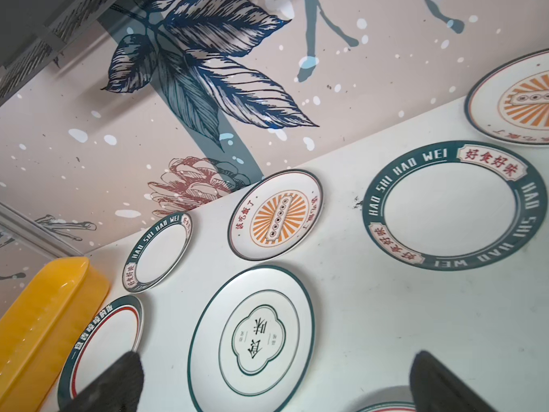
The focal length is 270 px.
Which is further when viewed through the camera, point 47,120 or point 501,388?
point 47,120

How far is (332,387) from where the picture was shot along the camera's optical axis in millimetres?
270

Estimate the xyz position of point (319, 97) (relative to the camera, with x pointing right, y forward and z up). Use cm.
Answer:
(7.7, 46.4, 17.3)

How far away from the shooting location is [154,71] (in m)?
0.46

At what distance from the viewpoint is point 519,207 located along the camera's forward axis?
0.28 m

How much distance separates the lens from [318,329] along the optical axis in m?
0.31

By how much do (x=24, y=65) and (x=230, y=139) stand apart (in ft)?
0.97

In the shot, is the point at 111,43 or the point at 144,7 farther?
the point at 111,43

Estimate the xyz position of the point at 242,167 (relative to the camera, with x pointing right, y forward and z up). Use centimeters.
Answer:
(-6.7, 56.7, 7.5)

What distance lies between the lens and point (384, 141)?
44.7cm

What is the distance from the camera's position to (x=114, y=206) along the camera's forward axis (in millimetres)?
665

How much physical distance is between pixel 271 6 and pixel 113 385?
43.9cm

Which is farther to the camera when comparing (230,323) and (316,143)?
(316,143)

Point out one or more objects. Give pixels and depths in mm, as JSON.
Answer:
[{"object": "emblem plate", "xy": [255, 344], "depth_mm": 338}]

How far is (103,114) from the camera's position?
510 millimetres

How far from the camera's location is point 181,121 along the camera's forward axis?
511 millimetres

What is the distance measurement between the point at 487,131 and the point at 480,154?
40 mm

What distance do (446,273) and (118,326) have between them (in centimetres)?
52.9
